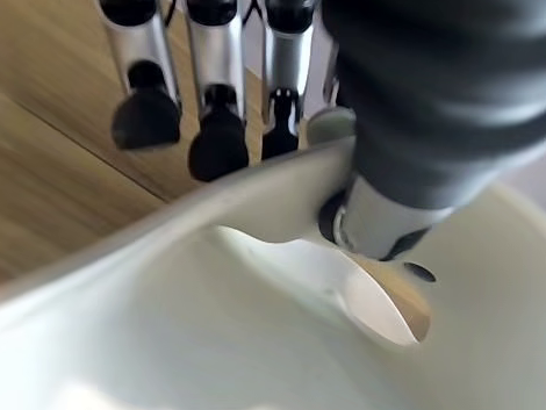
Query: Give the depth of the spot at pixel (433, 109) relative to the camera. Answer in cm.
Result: 6 centimeters.
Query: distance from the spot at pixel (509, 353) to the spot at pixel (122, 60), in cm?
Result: 16 centimeters.
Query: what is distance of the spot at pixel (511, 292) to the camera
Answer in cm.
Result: 12 centimeters.
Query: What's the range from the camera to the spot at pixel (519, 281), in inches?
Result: 5 inches.
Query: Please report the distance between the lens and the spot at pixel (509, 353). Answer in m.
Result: 0.12 meters.
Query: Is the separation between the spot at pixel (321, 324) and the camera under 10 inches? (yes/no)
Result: Yes.
